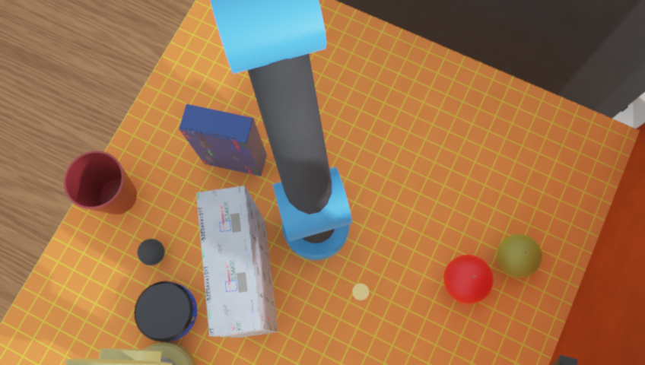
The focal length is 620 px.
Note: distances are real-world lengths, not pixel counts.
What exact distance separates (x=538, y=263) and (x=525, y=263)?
0.067 ft

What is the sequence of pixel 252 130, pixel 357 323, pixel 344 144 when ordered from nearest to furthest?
1. pixel 252 130
2. pixel 357 323
3. pixel 344 144

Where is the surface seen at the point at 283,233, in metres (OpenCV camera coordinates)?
(-0.058, 0.075, 0.906)

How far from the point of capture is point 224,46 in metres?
0.486

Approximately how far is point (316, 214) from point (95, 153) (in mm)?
351

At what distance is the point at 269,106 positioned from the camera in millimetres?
574

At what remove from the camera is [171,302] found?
0.880 meters

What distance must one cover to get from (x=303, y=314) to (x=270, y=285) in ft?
0.236

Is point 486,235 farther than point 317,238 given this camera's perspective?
Yes

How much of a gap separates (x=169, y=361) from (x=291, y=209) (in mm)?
293

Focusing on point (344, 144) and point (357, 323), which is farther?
point (344, 144)

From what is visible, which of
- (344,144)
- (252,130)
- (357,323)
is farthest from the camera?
(344,144)

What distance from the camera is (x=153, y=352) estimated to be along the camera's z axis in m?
0.711

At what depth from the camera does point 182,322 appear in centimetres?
87.3

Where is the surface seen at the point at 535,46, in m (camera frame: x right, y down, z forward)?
(0.389, -0.248, 1.125)

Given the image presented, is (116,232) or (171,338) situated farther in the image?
(116,232)

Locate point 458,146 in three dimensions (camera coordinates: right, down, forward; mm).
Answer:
(213, -57, 967)

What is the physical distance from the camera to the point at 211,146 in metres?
0.855

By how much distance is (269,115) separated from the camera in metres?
0.588

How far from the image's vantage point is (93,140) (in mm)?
1976

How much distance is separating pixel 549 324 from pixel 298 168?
18.97 inches

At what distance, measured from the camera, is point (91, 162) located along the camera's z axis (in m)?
0.894

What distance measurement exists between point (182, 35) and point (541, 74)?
681 mm
